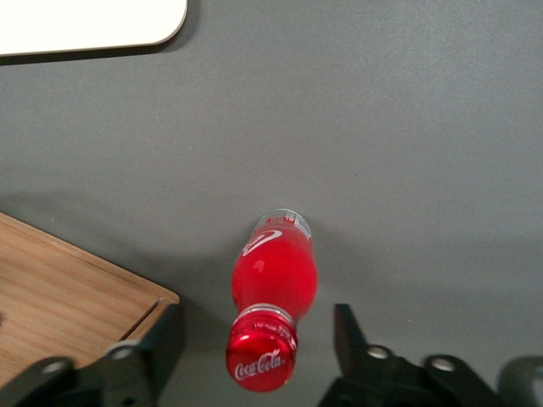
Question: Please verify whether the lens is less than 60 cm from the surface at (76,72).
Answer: yes

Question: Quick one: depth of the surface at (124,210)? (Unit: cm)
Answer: 31 cm

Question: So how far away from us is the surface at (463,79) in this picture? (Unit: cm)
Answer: 28 cm

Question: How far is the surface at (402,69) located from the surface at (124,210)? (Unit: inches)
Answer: 11 in

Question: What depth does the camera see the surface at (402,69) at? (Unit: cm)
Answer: 28 cm

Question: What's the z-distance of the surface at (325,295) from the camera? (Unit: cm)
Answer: 32 cm

